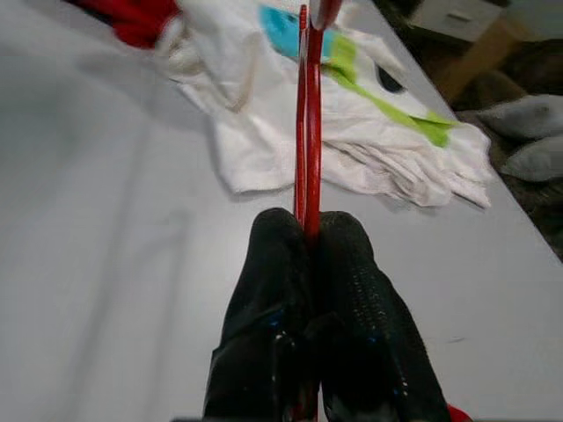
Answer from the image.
Okay, the surface at (76, 21) versus the surface at (408, 101): which one's closer to the camera? -> the surface at (76, 21)
Okay, the surface at (456, 192) versus the surface at (97, 239): which one's closer to the camera? -> the surface at (97, 239)
Okay, the surface at (538, 163) versus the surface at (362, 140): which one's closer to the camera? -> the surface at (362, 140)
Report the depth value at the surface at (487, 201). Roughly is fine. -> 20 inches
What's the straight distance from the surface at (97, 239) over to the surface at (76, 21)? Roughly is fine. -> 10 inches
The surface at (487, 201) to the surface at (408, 101), how far? Roughly is fine. -> 7 inches
